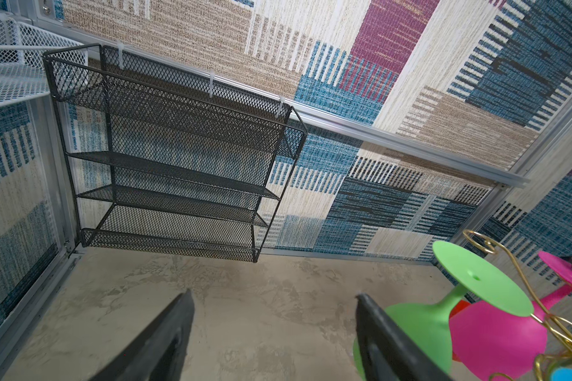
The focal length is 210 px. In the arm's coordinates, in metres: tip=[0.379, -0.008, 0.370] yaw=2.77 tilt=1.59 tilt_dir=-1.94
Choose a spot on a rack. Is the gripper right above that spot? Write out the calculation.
Rack: pixel (163, 137)
Spot straight below the gripper: below the picture
Gap right in the picture: about -0.216 m
Gap up in the picture: about 0.374 m
Picture right, in the arm's axes = (cos(yaw), sin(yaw)) = (cos(2.77), sin(2.77)) = (-0.932, 0.363)
Picture up, in the arm's axes = (-sin(yaw), cos(yaw)) = (-0.363, -0.932)
Move = gap right * picture right + gap up * picture up = -0.216 * (-0.932, 0.363) + 0.374 * (-0.363, -0.932) = (0.066, -0.427) m
Goal = tip + move = (0.379, -0.008) + (0.066, -0.427) = (0.445, -0.435) m
Length of the move = sqrt(0.066^2 + (-0.427)^2) = 0.432 m
Lined up (within 0.02 m)? 0.432 >= 0.02, so no
